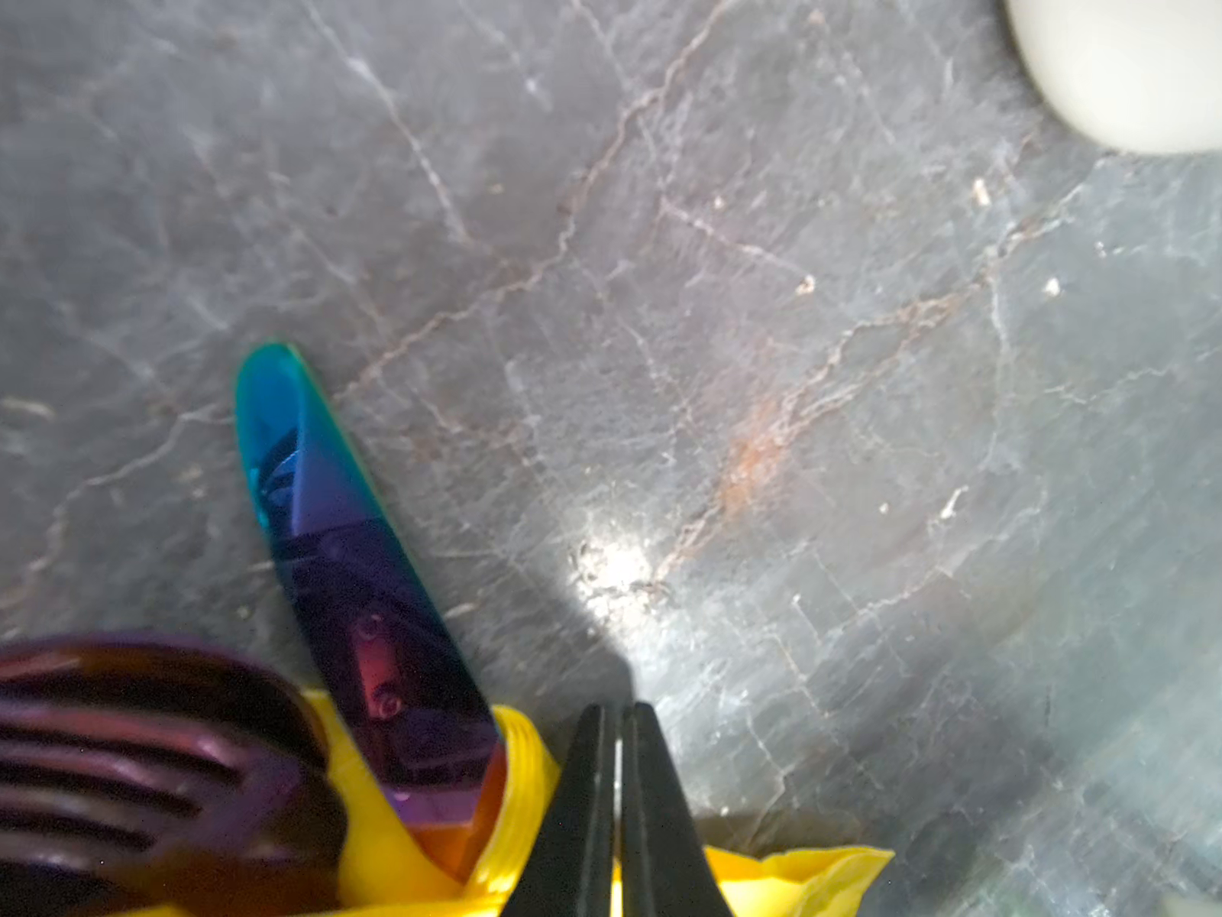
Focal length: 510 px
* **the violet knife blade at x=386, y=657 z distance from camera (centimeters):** 8
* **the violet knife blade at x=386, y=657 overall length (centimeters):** 7
